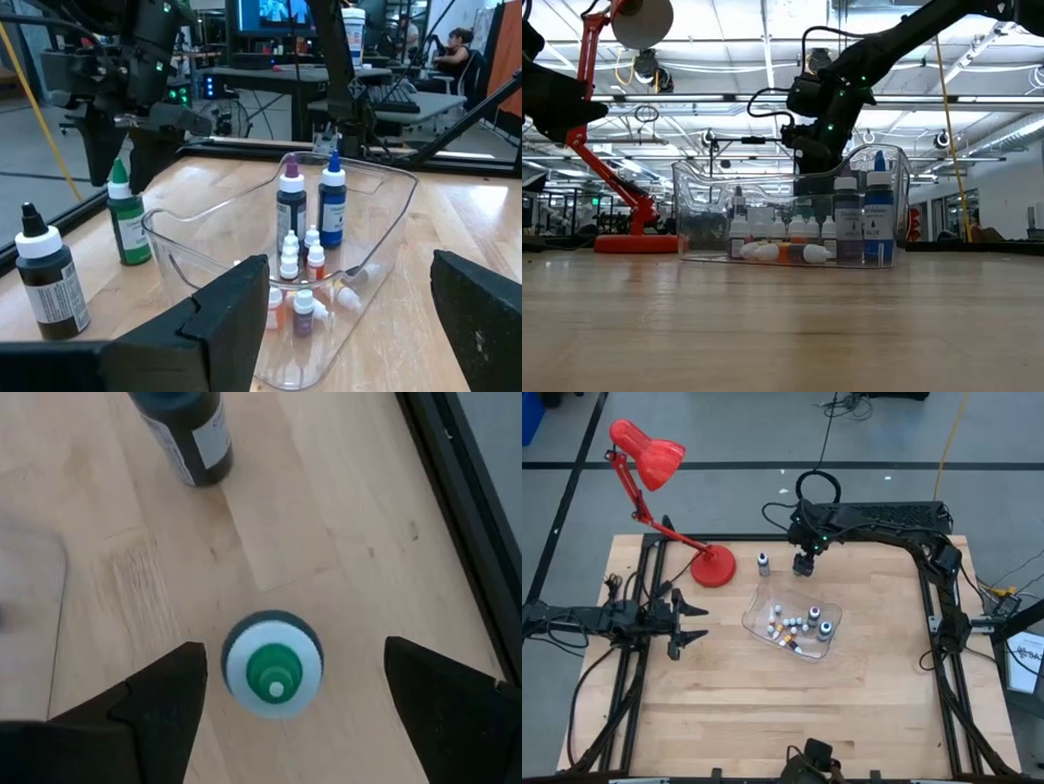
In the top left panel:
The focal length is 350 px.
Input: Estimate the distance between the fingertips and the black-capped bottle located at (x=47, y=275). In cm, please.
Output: 27.4 cm
